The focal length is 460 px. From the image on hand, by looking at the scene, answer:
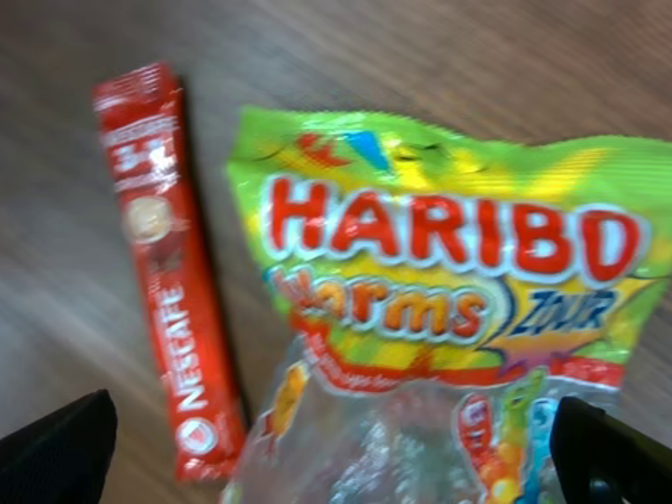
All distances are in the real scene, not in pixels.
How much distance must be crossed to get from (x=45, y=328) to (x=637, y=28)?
0.814 feet

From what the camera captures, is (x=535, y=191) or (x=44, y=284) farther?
(x=44, y=284)

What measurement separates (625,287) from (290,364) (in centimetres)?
11.9

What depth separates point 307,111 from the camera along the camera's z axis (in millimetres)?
163

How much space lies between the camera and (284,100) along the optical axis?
0.537 ft

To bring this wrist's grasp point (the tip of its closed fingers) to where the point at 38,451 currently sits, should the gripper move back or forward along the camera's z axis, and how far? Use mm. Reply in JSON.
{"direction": "back", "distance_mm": 24}

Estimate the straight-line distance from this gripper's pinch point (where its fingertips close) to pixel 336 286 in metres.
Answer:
0.064

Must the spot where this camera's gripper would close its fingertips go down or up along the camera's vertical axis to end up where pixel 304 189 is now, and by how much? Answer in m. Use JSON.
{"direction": "up", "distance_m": 0.055}

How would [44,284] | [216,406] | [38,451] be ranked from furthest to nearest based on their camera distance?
[44,284] > [216,406] > [38,451]

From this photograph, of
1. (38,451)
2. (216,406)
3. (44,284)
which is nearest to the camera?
(38,451)

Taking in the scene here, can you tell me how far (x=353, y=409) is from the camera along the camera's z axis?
6.48 inches

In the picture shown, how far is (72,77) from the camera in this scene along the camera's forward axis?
0.577 feet

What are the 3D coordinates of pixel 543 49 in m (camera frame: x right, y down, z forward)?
(0.068, -0.067, 0.148)

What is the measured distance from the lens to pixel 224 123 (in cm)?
16.8

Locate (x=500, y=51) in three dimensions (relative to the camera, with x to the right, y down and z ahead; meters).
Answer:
(0.055, -0.067, 0.151)

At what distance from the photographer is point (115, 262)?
0.182 meters

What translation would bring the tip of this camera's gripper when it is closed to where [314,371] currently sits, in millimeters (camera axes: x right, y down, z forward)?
(-7, 9, 72)

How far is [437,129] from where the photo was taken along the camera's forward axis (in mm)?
155

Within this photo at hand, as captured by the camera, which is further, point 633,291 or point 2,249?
point 2,249

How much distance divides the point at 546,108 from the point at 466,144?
0.093ft

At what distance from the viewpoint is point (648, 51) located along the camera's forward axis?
0.144 meters

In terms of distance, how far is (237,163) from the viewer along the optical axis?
160 mm

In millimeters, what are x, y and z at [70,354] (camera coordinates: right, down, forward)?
(-113, 44, 191)

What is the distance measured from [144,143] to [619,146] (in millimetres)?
163

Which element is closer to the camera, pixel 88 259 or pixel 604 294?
pixel 604 294

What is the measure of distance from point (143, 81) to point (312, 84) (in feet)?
0.206

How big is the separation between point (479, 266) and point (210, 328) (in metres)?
0.098
